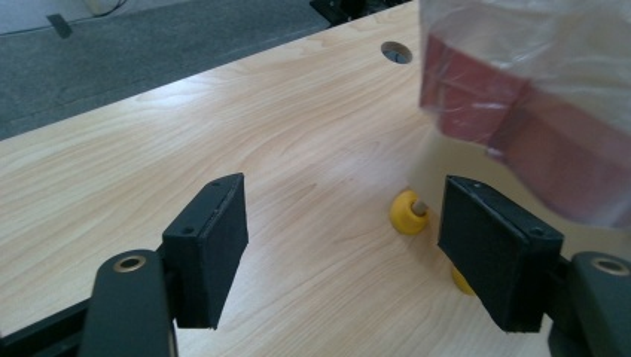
Give the depth of the bag at x=521, y=95 relative to the camera. Reply in plain English.
About 3.8 in from the camera.
Give the depth of pixel x=168, y=146 relative to the camera. Reply in plain English.
About 12.4 in from the camera.
Give the depth of pixel x=407, y=238 relative to the camera. Reply in plain English.
About 12.3 in from the camera.
Give the depth of pixel x=502, y=314 relative to the camera. Reply in plain English.
About 2.9 in from the camera.
Give the depth of pixel x=287, y=336 relative to the camera. Reply in plain English.
About 9.8 in from the camera.
Give the depth of pixel x=593, y=240 relative to the camera. Reply in plain English.
About 6.9 in from the camera.
